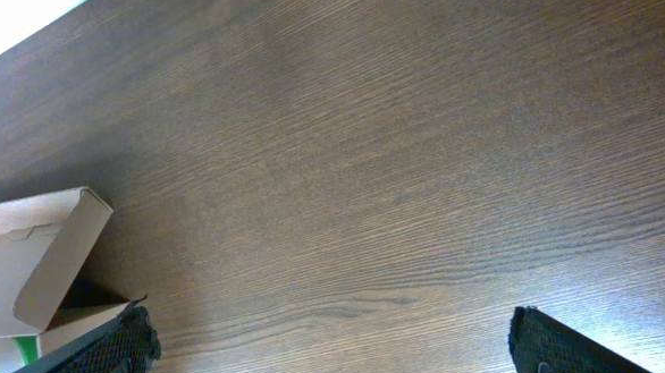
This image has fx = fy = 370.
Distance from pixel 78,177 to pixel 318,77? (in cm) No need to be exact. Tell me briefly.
Roughly 31 cm.
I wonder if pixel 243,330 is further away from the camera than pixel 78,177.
nope
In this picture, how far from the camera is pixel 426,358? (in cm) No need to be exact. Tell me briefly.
About 33 cm from the camera.
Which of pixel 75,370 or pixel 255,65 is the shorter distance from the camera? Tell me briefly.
Closer: pixel 75,370
